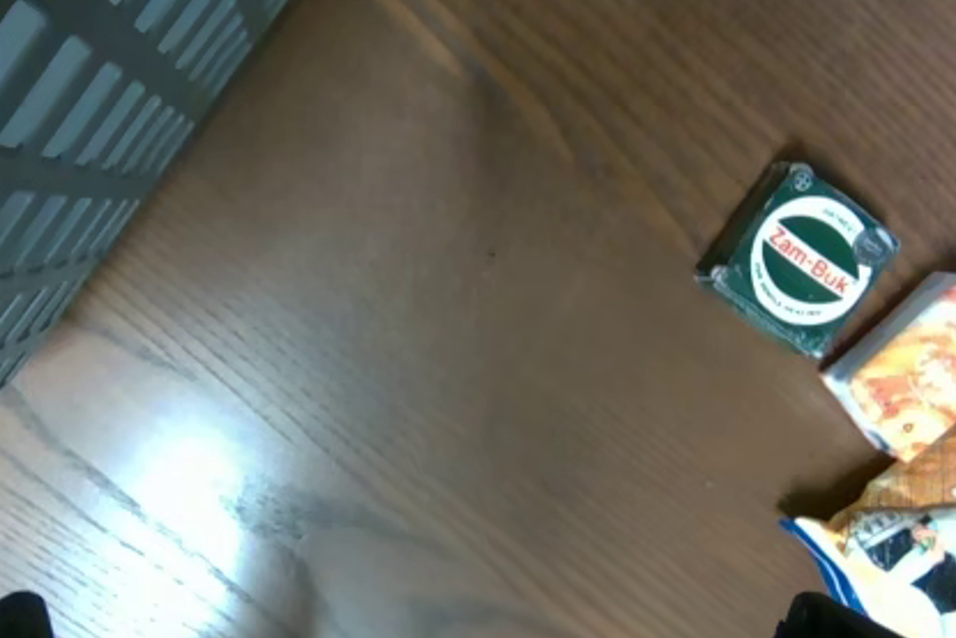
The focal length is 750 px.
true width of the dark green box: 0.066 metres
